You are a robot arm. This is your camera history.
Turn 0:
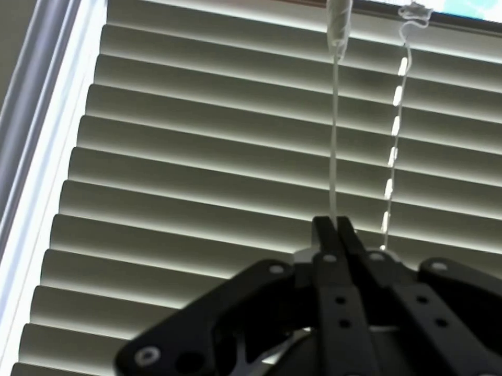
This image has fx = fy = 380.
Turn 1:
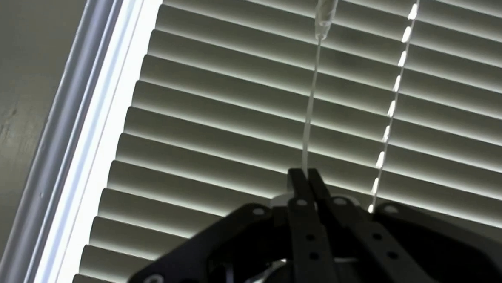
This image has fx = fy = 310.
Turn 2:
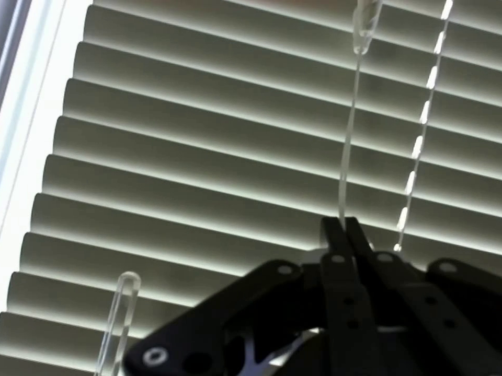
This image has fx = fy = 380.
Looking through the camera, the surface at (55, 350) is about 19.1 cm away.
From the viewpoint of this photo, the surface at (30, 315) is 19.0 cm away.
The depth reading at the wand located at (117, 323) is 19.2 cm.
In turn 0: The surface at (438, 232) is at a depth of 21.2 cm.
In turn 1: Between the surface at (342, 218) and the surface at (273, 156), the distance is 10.5 cm.
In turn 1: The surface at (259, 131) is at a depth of 21.8 cm.
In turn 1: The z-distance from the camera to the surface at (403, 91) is 22.7 cm.
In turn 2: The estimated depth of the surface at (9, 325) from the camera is 18.9 cm.
